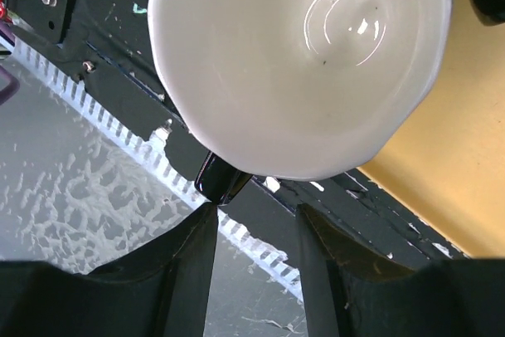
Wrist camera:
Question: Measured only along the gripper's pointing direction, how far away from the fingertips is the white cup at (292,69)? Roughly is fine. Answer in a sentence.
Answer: The white cup at (292,69) is 1 inch ahead.

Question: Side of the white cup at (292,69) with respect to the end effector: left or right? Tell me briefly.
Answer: Right!

